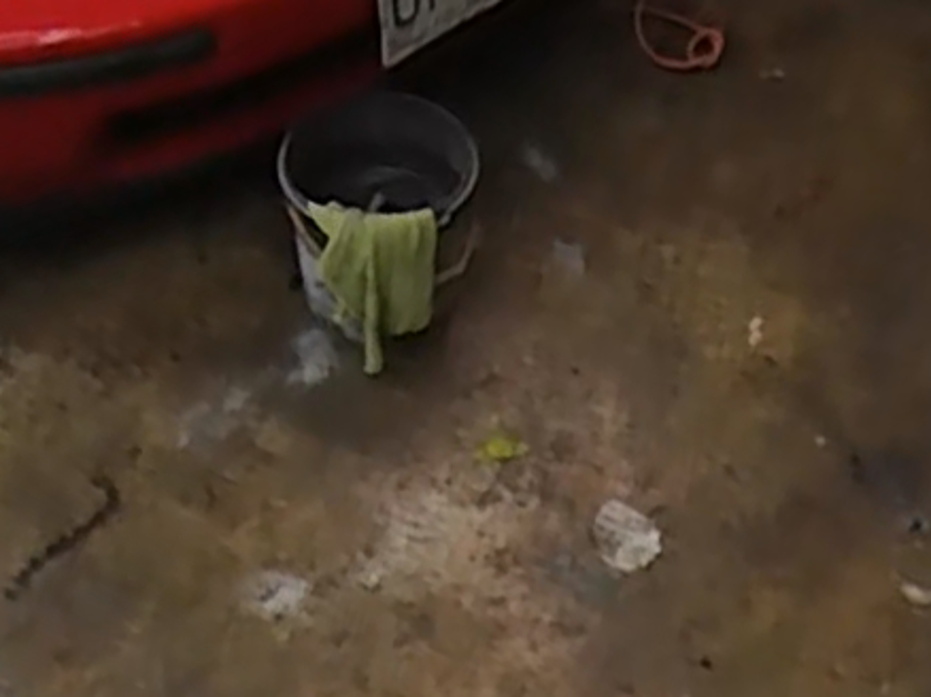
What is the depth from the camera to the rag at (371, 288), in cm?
155.2
